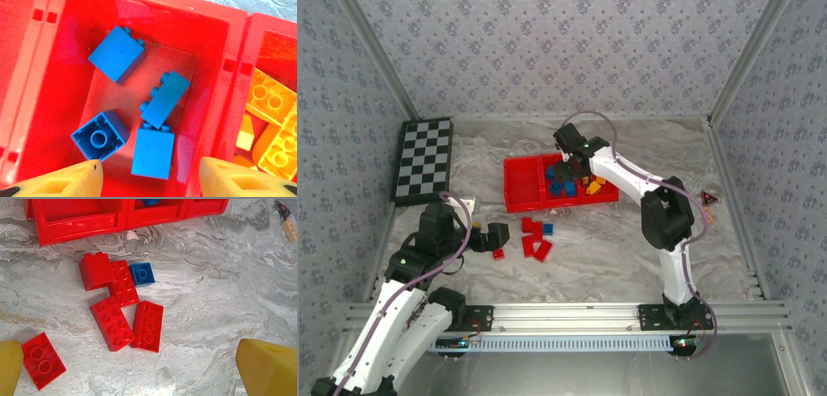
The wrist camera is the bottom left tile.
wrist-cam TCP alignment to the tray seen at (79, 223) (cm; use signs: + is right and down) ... (-5.9, -1.3)
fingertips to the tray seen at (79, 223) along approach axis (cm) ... 19.4
